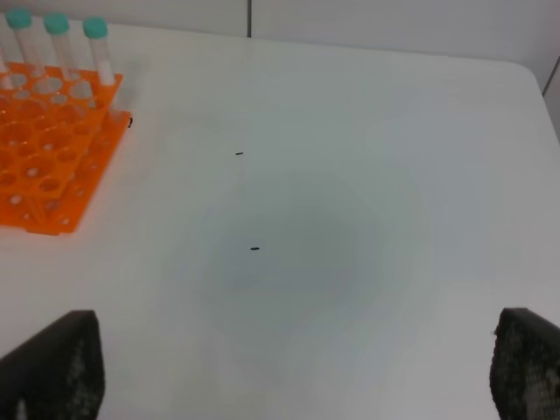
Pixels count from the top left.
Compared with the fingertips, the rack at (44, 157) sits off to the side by 18.6 cm to the left.
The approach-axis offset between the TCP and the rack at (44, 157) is 32.6 cm.
